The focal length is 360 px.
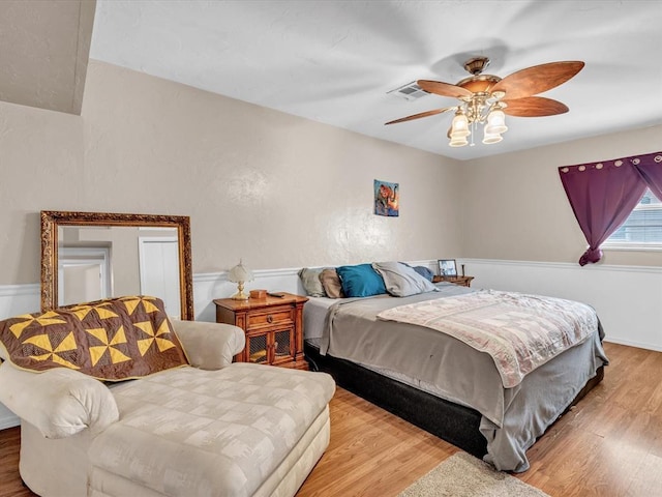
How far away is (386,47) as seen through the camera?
222 centimetres

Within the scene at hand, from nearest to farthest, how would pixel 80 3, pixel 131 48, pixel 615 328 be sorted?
pixel 80 3
pixel 131 48
pixel 615 328

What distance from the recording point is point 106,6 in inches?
72.5

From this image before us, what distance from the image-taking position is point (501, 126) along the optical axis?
2.31 meters

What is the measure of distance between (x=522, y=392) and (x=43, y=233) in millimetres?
2946

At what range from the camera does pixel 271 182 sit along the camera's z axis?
3.29 meters

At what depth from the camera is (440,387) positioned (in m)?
2.09

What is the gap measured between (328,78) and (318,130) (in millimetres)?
987

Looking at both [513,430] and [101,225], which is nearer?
[513,430]

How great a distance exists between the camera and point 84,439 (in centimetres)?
139

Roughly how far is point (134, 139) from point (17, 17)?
1300 millimetres

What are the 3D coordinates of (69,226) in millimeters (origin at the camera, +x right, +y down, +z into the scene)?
(-1685, -143, 2324)

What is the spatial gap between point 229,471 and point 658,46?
323 cm

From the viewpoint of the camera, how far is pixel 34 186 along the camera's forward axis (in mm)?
2248

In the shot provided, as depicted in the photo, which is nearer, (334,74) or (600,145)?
(334,74)

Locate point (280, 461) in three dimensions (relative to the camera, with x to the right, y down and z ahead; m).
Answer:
(-0.20, 0.84, 1.42)

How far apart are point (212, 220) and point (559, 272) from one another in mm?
4082

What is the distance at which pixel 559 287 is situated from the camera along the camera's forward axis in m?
4.42

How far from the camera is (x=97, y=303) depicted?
204 centimetres

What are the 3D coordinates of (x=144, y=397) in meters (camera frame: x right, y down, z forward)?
(-0.85, 0.68, 1.64)

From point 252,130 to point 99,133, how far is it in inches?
45.8

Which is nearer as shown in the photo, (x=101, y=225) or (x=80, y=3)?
(x=80, y=3)

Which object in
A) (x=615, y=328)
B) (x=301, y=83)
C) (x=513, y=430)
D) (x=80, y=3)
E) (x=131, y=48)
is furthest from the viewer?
(x=615, y=328)
